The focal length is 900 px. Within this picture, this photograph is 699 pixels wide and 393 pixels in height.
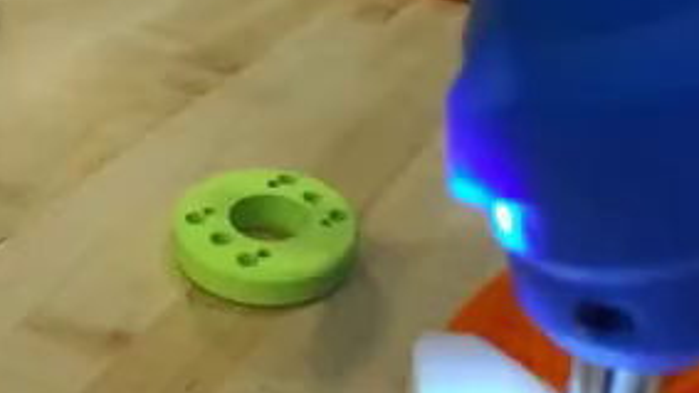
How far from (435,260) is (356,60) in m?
0.217

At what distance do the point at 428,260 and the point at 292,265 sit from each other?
0.081m

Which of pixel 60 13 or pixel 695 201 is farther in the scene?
pixel 60 13

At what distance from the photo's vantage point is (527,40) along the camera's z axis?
0.087 m

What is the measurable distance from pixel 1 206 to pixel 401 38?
12.82 inches

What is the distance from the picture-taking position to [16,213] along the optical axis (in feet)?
1.459

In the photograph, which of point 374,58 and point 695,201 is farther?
point 374,58

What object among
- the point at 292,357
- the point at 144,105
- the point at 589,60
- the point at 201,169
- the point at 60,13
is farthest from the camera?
the point at 60,13

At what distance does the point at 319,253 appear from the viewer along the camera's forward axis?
1.363 feet

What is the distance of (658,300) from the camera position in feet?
0.315

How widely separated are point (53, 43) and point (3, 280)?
234 millimetres

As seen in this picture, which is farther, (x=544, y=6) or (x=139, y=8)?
(x=139, y=8)

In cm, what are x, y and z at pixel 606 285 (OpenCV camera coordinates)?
(2.8, 1.0, 9.7)

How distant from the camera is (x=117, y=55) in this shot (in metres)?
0.589

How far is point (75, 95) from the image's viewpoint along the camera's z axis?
1.778 feet

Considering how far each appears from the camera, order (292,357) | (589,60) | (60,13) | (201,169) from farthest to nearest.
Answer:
1. (60,13)
2. (201,169)
3. (292,357)
4. (589,60)

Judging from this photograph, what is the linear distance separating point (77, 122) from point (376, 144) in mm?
173

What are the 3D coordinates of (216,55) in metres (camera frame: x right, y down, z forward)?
(-0.089, -0.094, 0.606)

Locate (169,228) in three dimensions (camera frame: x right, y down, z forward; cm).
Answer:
(-8.9, 1.6, 44.8)

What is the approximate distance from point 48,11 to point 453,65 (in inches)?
11.20

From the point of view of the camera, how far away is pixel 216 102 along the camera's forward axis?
55.6 centimetres

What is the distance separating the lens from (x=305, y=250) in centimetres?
41.6

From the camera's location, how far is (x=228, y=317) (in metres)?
0.402
